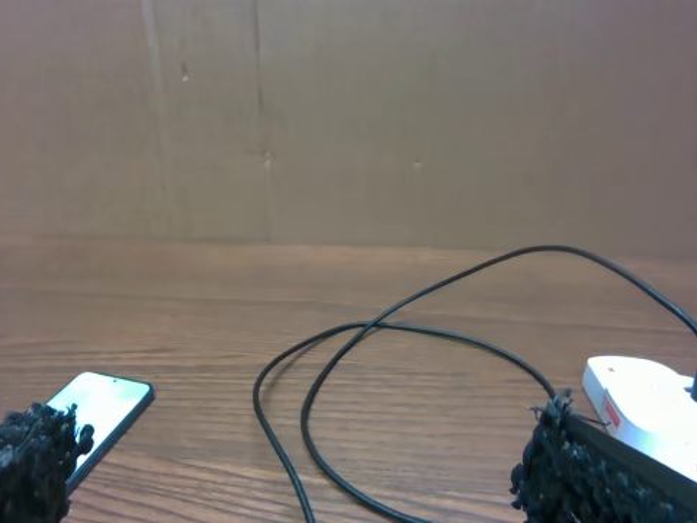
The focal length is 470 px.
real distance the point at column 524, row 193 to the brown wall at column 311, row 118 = 276mm
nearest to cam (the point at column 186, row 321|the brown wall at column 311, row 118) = The point at column 186, row 321
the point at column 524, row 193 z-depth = 591mm
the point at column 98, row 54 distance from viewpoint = 579mm
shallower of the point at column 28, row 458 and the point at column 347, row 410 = The point at column 28, row 458
